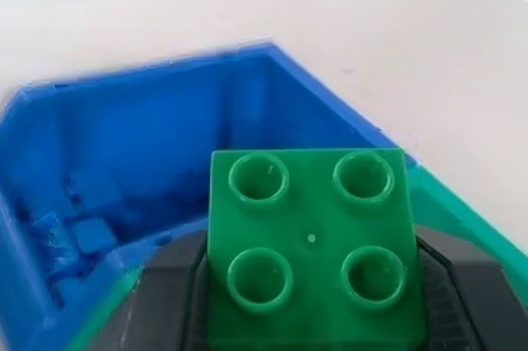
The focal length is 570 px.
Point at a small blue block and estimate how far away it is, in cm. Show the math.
Location: (94, 236)
Endpoints: (77, 242), (111, 230)
Size in the image = √((111 - 77)² + (242 - 230)²) = 36 px
Real size ≈ 1.6 cm
Distance = focal length × real size / size in the image = 570 × 1.6 / 36 = 25.3 cm
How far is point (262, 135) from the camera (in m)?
0.336
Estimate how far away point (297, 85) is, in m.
0.303
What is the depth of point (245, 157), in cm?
8.9
